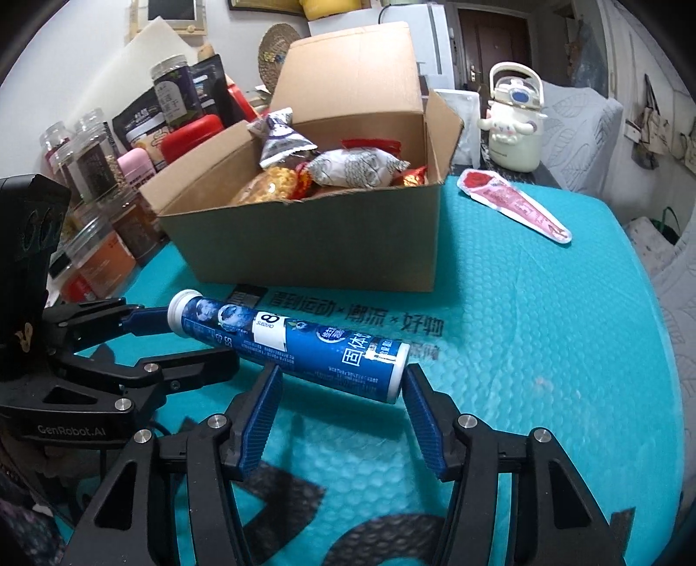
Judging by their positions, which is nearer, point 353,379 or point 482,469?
point 482,469

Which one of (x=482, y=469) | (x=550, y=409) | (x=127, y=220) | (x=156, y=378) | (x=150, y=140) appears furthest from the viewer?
(x=150, y=140)

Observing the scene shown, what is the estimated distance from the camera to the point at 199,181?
0.240 metres

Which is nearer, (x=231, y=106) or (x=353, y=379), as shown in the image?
(x=353, y=379)

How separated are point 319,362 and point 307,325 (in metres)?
0.019

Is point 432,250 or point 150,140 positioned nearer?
point 432,250

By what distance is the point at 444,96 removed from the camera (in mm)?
306

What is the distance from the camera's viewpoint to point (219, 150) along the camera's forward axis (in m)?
0.269

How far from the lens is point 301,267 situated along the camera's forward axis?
0.200 meters

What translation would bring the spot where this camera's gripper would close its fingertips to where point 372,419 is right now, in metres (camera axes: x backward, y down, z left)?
(-0.008, 0.031, -0.015)

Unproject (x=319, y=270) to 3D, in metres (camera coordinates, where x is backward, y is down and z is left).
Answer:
(-0.199, -0.020, 0.016)

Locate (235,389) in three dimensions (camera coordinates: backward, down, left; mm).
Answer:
(-163, 62, 72)

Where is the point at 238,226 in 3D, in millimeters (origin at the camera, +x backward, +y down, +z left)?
(-177, -50, 74)

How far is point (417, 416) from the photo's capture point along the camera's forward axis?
0.301ft

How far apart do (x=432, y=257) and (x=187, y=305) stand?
0.161 meters

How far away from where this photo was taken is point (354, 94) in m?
0.296

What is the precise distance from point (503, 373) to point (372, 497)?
0.342 feet

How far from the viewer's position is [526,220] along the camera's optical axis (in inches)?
8.75

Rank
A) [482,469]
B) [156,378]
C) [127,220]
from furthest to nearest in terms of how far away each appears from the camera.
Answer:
[127,220] → [156,378] → [482,469]

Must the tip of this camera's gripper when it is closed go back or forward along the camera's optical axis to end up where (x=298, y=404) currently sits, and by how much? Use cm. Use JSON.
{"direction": "forward", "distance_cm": 2.1}

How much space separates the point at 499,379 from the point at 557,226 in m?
0.192

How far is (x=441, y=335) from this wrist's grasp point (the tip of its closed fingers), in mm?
75

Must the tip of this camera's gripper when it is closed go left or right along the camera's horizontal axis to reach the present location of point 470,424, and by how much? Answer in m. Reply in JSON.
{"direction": "right", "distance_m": 0.040}

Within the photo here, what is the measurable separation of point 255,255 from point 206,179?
0.140 meters

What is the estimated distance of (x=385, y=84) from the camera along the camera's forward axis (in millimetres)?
283

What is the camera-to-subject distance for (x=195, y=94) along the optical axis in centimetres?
25.8

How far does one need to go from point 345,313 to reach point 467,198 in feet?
0.674
